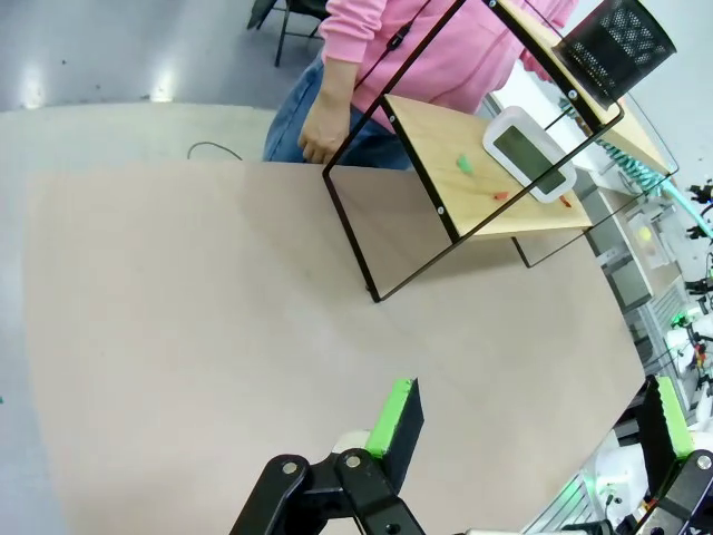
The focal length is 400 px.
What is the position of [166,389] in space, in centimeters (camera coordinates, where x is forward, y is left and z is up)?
(34.8, 19.1, -9.8)

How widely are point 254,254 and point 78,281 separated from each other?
23.1cm

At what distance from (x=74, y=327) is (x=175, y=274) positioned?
0.442 feet

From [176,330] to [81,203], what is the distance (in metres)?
0.180

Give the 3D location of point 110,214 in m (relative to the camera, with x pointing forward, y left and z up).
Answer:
(0.378, 0.280, 0.081)

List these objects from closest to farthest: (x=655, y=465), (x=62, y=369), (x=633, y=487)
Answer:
(x=655, y=465), (x=62, y=369), (x=633, y=487)

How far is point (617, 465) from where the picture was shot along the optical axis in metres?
0.707

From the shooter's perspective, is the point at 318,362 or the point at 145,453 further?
the point at 318,362

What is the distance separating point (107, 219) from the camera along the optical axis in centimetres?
37.5

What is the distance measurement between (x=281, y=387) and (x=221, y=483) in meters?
0.138

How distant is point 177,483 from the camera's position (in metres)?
0.308

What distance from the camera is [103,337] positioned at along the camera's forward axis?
324mm

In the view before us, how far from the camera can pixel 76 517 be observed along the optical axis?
225 millimetres

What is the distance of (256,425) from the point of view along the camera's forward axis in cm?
40.0

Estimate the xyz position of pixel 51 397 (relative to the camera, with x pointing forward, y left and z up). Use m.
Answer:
(0.261, 0.267, -0.093)

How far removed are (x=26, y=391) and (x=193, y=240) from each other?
0.260 metres

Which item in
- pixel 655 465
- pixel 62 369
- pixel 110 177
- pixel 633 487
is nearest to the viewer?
pixel 655 465

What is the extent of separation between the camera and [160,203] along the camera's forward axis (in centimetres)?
43.3

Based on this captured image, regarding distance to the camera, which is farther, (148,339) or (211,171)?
(211,171)

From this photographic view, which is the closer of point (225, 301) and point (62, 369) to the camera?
point (62, 369)

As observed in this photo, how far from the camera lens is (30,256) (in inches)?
11.55

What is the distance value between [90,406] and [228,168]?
0.374 m

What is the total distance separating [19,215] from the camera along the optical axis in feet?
0.977
